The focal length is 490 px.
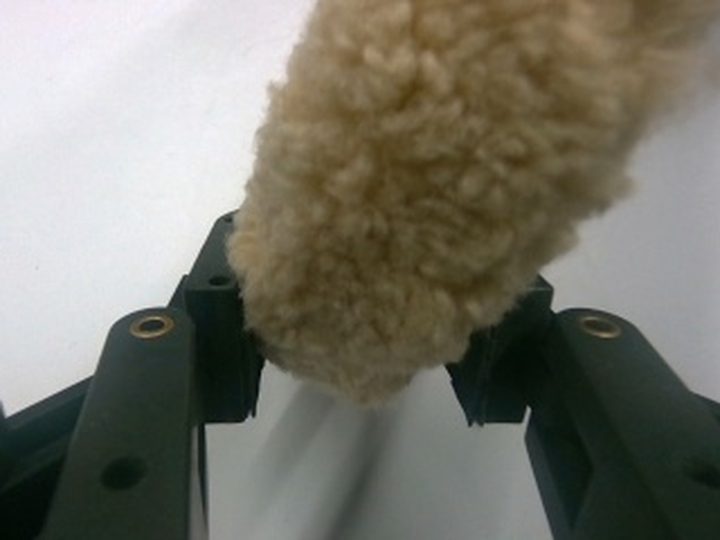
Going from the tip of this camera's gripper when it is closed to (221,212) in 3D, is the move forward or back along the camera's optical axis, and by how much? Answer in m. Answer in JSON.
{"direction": "forward", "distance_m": 0.048}

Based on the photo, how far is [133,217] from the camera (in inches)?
6.03

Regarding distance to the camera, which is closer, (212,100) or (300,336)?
(300,336)

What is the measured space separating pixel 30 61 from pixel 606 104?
0.758 feet

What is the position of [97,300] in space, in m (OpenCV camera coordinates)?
(-0.076, 0.009, 0.136)

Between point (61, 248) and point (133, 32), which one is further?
point (133, 32)

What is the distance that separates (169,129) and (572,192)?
0.155 meters

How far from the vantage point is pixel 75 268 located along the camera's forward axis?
0.141 m

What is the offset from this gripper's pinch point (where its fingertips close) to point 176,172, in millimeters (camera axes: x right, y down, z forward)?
(-59, -29, 57)

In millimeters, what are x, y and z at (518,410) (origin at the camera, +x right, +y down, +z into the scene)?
(27, 24, 86)

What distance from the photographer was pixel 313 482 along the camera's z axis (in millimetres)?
112

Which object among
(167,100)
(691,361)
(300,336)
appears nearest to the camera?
(300,336)

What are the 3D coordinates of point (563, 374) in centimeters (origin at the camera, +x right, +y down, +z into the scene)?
(2.9, 1.5, 7.2)

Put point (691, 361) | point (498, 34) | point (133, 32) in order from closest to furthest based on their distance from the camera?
point (498, 34)
point (691, 361)
point (133, 32)

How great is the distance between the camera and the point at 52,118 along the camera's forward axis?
0.178 meters

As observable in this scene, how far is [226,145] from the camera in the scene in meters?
0.173

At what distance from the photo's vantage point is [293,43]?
20.8 centimetres

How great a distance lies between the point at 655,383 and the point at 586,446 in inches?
0.50

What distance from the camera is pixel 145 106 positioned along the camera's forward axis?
183mm

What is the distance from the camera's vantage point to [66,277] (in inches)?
5.49

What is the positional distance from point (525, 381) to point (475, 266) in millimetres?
26

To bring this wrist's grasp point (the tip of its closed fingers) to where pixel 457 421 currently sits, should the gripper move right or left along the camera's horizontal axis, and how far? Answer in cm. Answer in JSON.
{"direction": "right", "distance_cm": 2.8}

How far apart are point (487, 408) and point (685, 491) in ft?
0.118

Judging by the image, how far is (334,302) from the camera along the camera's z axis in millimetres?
74

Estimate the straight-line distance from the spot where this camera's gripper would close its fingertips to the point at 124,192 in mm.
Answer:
93

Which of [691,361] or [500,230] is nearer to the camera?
[500,230]

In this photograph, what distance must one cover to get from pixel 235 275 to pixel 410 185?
0.113ft
